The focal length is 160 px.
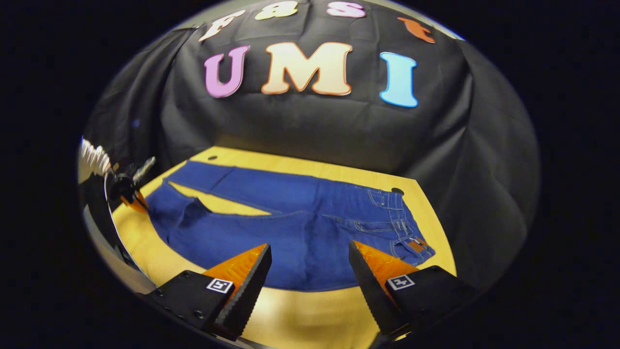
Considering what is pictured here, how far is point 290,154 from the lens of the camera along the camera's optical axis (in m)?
0.620

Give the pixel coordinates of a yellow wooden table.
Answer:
(301, 310)

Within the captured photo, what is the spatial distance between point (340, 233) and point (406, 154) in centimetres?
44.3

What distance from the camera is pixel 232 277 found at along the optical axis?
7.5cm

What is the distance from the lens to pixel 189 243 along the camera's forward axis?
9.14 inches

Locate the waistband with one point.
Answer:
(401, 223)

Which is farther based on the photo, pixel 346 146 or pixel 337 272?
pixel 346 146

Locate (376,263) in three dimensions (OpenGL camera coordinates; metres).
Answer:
(0.051, -0.076, -0.098)

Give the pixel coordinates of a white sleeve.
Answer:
(91,160)

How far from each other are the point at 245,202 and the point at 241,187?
7.8 centimetres

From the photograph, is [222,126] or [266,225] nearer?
[266,225]

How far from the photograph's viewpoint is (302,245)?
0.284 metres

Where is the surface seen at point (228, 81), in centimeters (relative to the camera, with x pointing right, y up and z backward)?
(-34.2, 45.4, -45.2)

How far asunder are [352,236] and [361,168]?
355 mm

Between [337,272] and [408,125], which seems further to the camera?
[408,125]

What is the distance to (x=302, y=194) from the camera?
0.441m

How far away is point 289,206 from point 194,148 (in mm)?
653

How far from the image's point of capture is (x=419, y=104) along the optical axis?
40.7cm

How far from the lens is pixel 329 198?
435 mm

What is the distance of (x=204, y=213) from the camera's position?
31.8 centimetres
